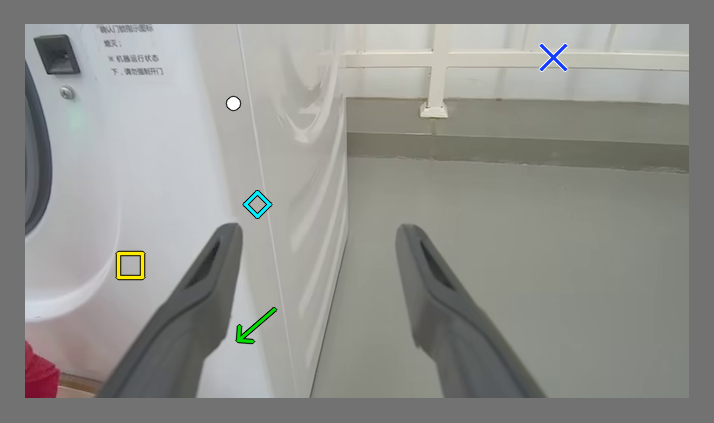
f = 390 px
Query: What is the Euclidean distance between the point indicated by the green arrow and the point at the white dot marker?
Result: 17.5 cm
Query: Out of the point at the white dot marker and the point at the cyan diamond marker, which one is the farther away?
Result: the point at the cyan diamond marker
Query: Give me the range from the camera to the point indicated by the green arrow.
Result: 28.3 cm
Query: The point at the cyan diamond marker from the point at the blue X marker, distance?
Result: 92.1 cm
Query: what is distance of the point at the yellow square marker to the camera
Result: 25.2 cm
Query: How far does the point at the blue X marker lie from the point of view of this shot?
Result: 92.3 cm
